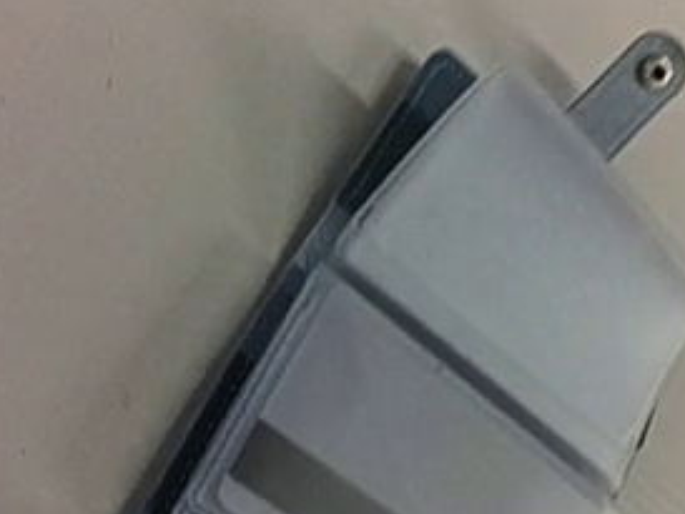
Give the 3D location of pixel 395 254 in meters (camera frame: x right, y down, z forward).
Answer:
(0.012, -0.001, 0.187)

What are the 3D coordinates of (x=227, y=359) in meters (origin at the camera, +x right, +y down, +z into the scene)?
(-0.023, 0.021, 0.172)

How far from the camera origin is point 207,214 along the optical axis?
180mm

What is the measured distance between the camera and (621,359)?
0.211 metres

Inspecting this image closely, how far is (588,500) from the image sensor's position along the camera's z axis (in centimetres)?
19.1

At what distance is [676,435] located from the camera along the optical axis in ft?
0.767

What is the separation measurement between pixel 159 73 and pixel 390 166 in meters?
0.059

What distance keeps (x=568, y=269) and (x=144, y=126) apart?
0.348 ft

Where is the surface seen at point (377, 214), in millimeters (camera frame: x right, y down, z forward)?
(8, -9, 186)

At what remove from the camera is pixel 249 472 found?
5.96 inches

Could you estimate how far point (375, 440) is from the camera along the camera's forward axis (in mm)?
167

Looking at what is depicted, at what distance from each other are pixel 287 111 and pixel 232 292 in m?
0.048

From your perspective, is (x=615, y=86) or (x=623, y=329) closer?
(x=623, y=329)

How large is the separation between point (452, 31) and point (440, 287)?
0.086 meters

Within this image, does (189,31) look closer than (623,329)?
Yes

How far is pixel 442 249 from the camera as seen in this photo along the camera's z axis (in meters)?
0.193

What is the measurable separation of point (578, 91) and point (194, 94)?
13.1 centimetres

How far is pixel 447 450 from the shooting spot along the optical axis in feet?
0.576

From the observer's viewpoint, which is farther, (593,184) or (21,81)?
(593,184)

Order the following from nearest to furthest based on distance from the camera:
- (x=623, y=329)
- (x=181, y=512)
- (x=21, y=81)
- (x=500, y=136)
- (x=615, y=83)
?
(x=181, y=512)
(x=21, y=81)
(x=500, y=136)
(x=623, y=329)
(x=615, y=83)

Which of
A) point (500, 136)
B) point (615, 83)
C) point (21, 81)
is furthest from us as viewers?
point (615, 83)

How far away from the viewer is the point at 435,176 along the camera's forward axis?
18.9 centimetres

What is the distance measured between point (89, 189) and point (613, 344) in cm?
13.3
